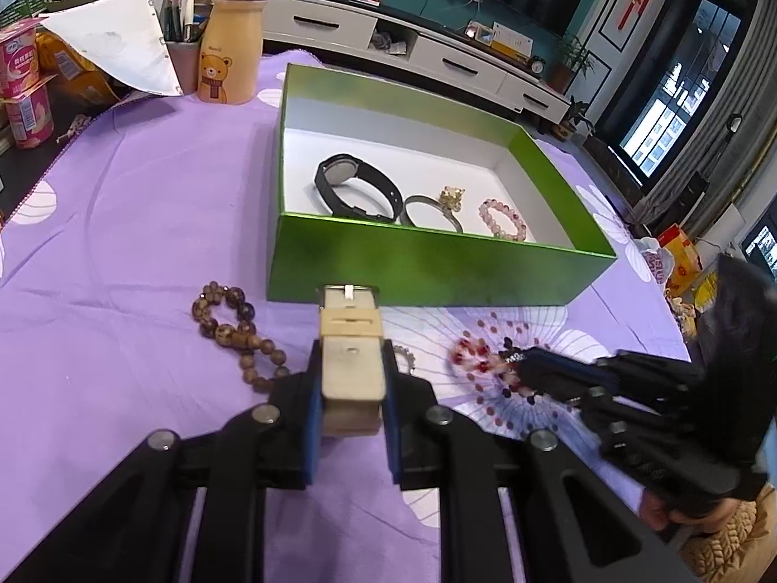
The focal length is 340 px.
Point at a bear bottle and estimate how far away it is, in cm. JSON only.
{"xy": [234, 31], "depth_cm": 27.5}
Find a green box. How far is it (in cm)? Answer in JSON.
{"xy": [417, 266], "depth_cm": 19.3}
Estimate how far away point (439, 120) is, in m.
0.338
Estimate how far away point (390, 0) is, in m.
1.592
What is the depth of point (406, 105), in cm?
32.0
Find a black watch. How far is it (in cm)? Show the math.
Position in the image: (339, 167)
Edge pixels: (314, 182), (399, 192)
Span in pixels = √((399 - 314)² + (192 - 182)²) = 86 px
Actual span ≈ 6.9 cm
Depth = focal length · actual span / span in pixels = 340 · 6.9 / 86 = 27.3 cm
